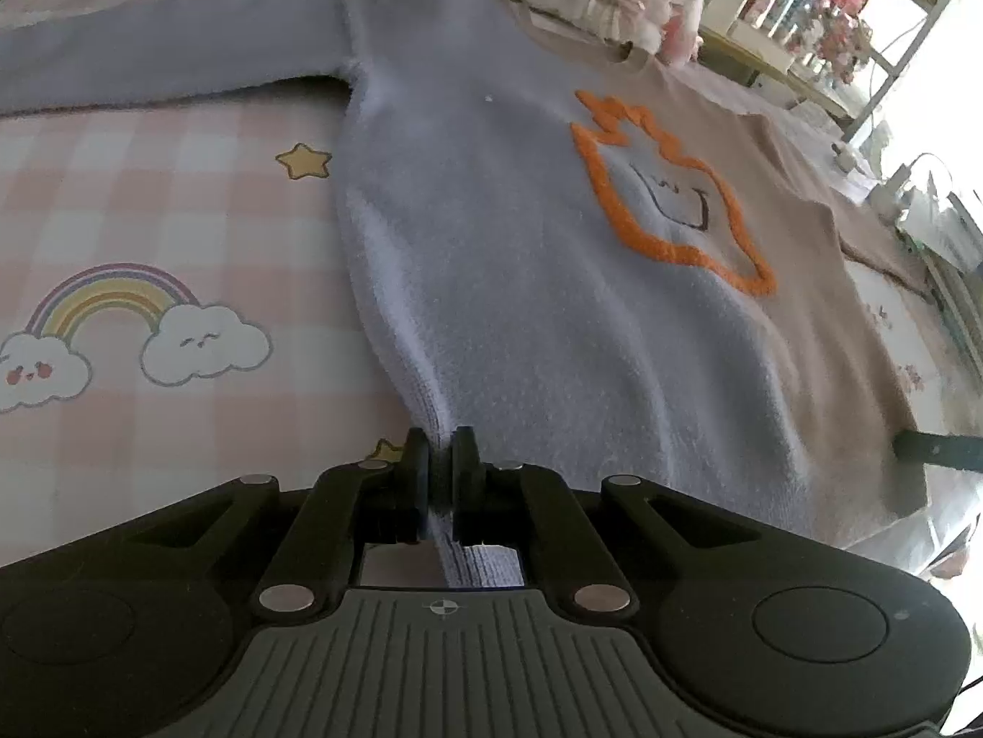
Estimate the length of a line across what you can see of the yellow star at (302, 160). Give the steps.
Real span ≈ 2.5 cm
Edge pixels: (277, 163), (331, 158)
Span in the image = √((331 − 277)² + (163 − 158)²) = 54 px
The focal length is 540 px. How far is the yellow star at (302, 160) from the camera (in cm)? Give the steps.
Distance = focal length × real span ÷ span in the image = 540 × 2.5 ÷ 54 = 25.0 cm
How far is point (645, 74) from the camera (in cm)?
42.4
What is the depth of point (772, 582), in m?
0.06
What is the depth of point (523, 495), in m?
0.09
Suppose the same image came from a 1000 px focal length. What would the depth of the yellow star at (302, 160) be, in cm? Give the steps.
Distance = focal length × real span ÷ span in the image = 1000 × 2.5 ÷ 54 = 46.3 cm
